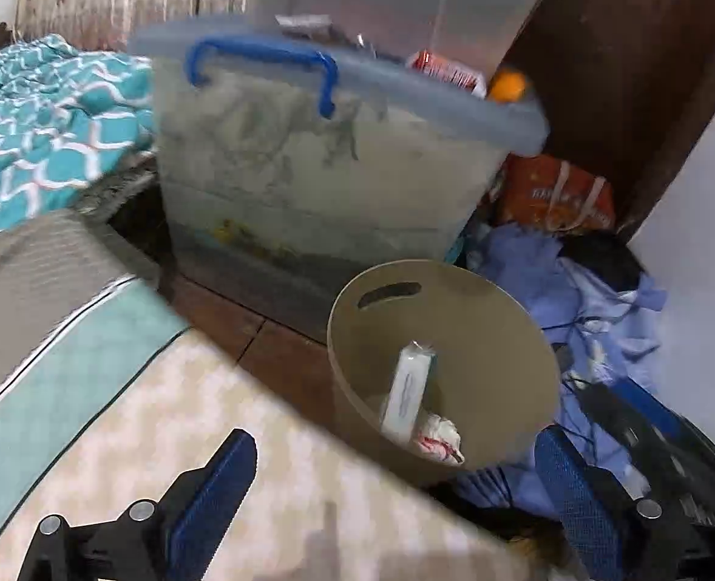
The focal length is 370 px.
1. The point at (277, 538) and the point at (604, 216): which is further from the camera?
point at (604, 216)
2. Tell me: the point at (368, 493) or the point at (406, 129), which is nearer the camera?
point at (368, 493)
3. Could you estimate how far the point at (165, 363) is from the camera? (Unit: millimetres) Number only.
219
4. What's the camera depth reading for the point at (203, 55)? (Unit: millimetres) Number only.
259
